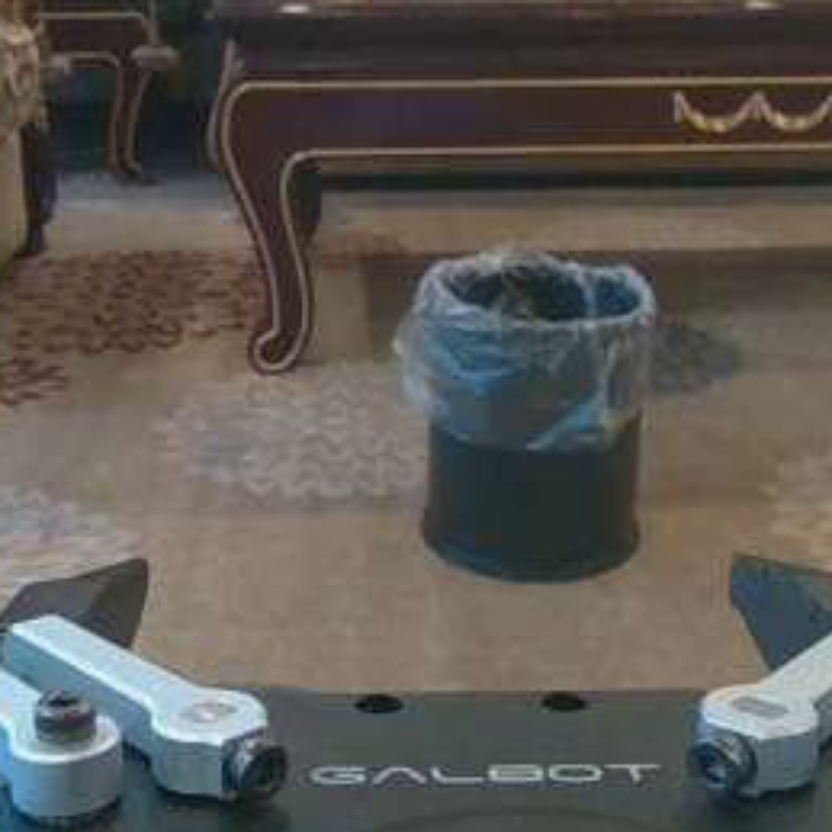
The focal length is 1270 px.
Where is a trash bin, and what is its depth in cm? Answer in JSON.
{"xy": [525, 348], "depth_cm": 117.6}
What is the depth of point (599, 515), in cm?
124.8
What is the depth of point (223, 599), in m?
1.22
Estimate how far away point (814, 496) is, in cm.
142.5
